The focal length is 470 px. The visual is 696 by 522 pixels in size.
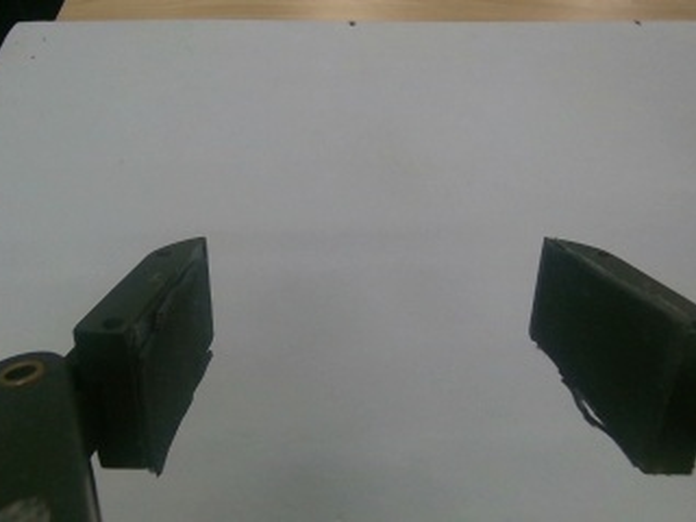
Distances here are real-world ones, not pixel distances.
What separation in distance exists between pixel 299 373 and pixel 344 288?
0.124 ft

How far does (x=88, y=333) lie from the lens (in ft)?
0.208

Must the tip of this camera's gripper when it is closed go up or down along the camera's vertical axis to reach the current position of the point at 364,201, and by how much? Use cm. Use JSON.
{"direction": "up", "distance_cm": 2.8}

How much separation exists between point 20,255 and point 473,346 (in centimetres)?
17.0

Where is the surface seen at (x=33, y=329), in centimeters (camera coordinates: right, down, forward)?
(-10.7, 2.3, 15.4)

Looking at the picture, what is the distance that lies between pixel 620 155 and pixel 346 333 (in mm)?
177

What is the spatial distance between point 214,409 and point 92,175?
12.4cm

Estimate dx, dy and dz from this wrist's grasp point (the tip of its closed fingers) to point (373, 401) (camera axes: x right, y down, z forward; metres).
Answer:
(0.004, 0.043, 0.039)

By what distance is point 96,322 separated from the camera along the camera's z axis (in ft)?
0.214

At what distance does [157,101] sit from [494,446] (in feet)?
0.719

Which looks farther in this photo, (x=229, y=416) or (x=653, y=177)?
(x=653, y=177)

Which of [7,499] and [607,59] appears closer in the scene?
[7,499]

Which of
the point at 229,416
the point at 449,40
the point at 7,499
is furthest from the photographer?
the point at 449,40

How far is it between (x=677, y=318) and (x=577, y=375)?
0.079ft

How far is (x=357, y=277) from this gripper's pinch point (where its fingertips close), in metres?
0.069

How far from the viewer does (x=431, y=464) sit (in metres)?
0.141

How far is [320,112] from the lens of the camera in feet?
0.799

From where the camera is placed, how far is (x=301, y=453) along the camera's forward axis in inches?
5.46

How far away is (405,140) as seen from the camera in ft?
0.773

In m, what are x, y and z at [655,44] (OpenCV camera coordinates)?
(0.204, -0.144, 0.322)

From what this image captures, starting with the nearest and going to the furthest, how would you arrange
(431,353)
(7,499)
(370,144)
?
(7,499) → (431,353) → (370,144)

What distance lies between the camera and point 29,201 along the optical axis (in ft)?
0.618

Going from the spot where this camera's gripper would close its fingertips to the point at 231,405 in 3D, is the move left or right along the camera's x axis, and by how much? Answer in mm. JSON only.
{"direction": "left", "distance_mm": 40}

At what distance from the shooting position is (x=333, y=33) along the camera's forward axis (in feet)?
0.968

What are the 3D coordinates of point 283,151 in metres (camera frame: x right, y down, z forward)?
(-0.031, -0.052, 0.222)

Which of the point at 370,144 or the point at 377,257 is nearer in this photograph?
the point at 377,257

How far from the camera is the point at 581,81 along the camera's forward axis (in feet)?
0.936
